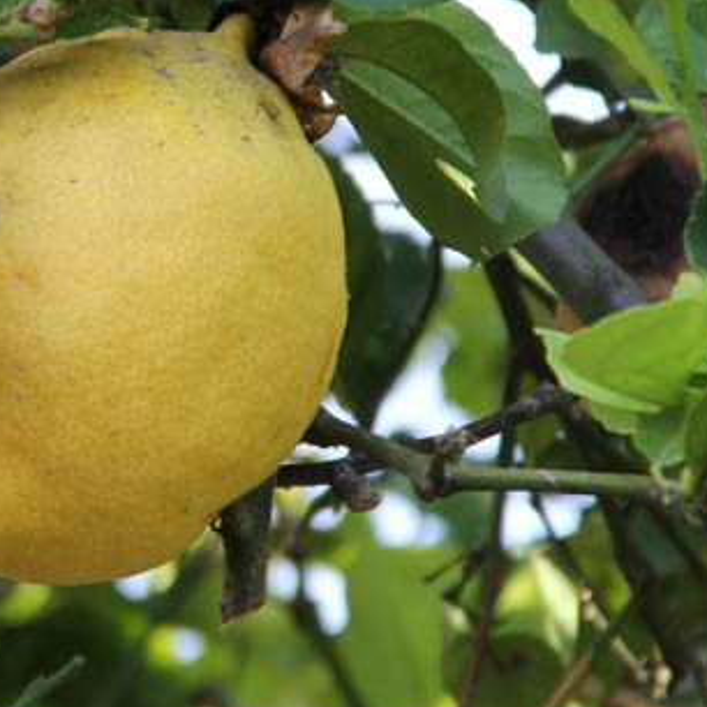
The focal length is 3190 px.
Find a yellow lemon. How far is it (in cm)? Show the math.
Position in the image: (114, 310)
Edge pixels: (3, 574), (239, 19)
Apparent size = sqrt((239 - 3)^2 + (574 - 19)^2) = 603 px
Physical size ≈ 11.5 cm
Distance from the camera = focal length * physical size / apparent size = 3190 * 11.5 / 603 = 60.8 cm
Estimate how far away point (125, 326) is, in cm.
59.7
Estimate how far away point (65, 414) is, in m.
0.600
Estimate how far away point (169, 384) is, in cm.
59.9
